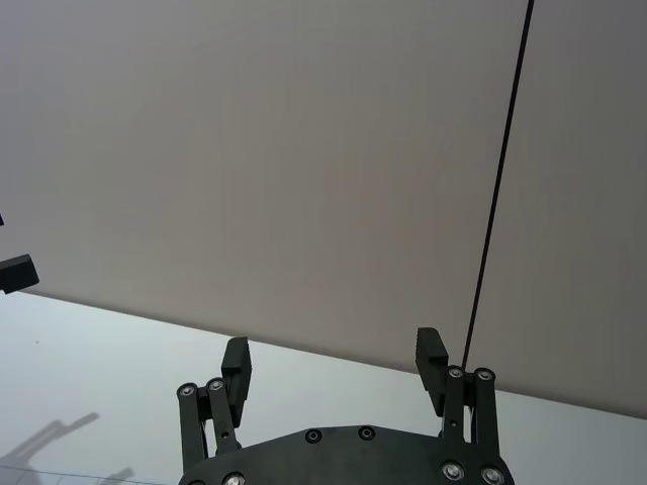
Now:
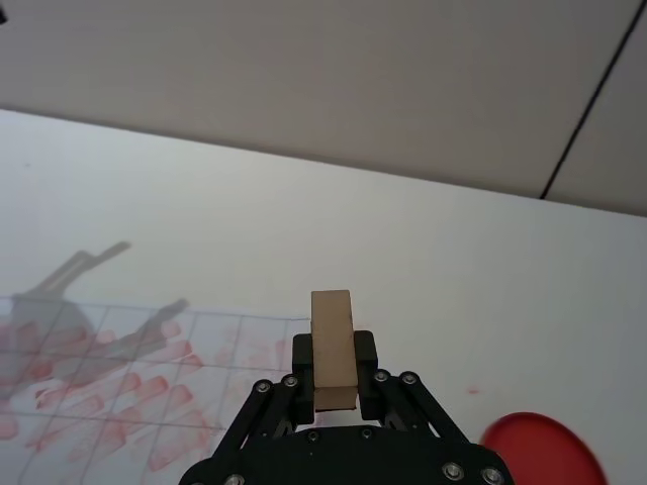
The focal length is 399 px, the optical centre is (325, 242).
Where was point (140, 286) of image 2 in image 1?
[97, 455]
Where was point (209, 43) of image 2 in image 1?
[198, 254]
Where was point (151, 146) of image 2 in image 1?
[139, 329]
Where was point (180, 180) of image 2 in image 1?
[155, 359]
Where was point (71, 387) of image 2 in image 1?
out of view
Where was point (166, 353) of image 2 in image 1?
out of view
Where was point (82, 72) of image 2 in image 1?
[101, 268]
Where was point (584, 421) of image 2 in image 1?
out of view
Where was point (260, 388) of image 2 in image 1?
on the gripper
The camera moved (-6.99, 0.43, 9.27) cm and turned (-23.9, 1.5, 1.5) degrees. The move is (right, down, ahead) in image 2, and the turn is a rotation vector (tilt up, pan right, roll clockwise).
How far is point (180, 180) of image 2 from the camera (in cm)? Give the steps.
In image 1: (155, 359)
Lens distortion: small
With the camera's turn undone = (155, 359) rotated by (23.9, -1.5, -1.5) degrees = (149, 194)
Shift in x = 149 - 180 = -31 px
Pixels from centre = 149 - 325 = -176 px
Depth = (focal length * move right - pixels from centre * move ahead) / shift = (399 * (-6.99) - (-176) * 9.27) / (-31) = (-2789.01 - (-1631.52)) / (-31) = -1157.49 / (-31) = 37.3 cm
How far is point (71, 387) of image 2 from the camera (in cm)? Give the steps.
In image 1: out of view, so can't triangulate
Depth by eye: about 26.0 cm
